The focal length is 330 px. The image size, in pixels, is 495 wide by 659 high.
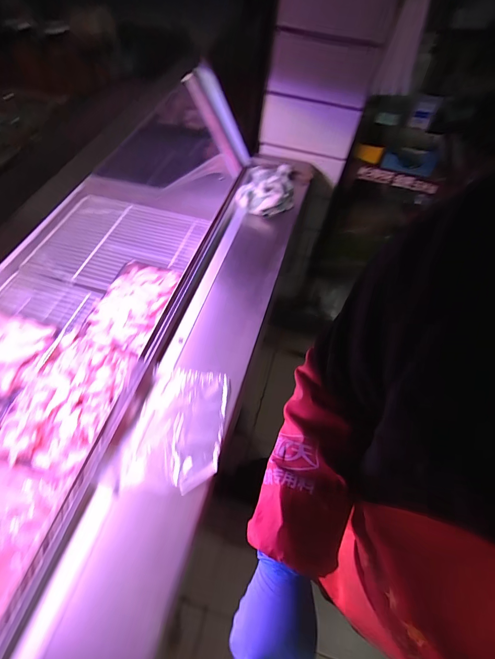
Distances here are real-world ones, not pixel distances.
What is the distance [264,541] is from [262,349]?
1.194 m

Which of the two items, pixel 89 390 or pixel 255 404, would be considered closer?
pixel 89 390

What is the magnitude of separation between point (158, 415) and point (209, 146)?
4.919ft

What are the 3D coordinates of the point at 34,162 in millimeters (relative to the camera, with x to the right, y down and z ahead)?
(-400, -314, 601)

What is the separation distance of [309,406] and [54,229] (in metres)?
1.224

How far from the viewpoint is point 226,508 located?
4.213 ft

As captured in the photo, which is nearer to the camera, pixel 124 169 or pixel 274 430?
pixel 274 430

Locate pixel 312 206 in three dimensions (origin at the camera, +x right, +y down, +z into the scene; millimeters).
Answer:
(244, -469, 1285)

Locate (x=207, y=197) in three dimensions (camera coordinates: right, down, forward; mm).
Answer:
(-175, -561, 1403)

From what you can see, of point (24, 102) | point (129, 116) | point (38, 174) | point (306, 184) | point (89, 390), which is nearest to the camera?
point (24, 102)

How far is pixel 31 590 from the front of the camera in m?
0.459

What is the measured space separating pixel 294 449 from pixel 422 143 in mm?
1436

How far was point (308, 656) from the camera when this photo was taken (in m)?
0.310

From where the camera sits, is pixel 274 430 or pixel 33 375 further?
pixel 274 430

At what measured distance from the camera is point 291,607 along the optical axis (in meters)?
0.334

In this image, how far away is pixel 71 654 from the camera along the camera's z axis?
454 mm

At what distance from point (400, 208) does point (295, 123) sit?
703 millimetres

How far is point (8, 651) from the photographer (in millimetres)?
417

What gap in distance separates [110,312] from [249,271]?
0.454 m

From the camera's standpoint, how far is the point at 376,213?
145.8cm

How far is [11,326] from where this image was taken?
2.920 feet

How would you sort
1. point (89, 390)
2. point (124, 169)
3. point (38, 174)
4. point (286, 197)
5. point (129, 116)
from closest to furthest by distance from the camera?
point (38, 174) < point (89, 390) < point (286, 197) < point (129, 116) < point (124, 169)

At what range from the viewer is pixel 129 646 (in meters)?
0.493
